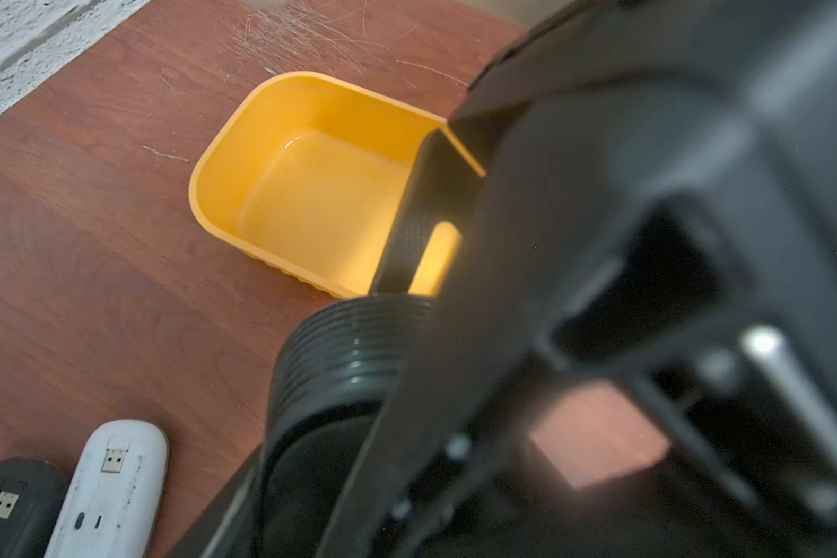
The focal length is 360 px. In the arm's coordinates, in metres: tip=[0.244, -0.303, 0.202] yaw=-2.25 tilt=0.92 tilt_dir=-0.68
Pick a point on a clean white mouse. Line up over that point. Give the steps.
Clean white mouse: at (112, 501)
Spot straight below the gripper: (397, 437)
Gap right in the image ≈ -0.184 m
Gap up in the image ≈ -0.034 m
Image right, in the arm's axes = (cos(yaw), sin(yaw)) = (cos(-2.25), sin(-2.25)) = (-0.628, -0.778)
Image up, in the arm's axes = (-sin(yaw), cos(yaw)) = (0.778, -0.628)
Move = gap right × image right + gap up × image up = -0.184 × (-0.628, -0.778) + (-0.034) × (0.778, -0.628) = (0.089, 0.165) m
Goal = tip + move = (0.244, -0.303) + (0.089, 0.165) = (0.333, -0.138) m
Length of the move = √(0.089² + 0.165²) = 0.187 m
Lined up before the move (within 0.02 m)? 0.187 ≥ 0.02, so no
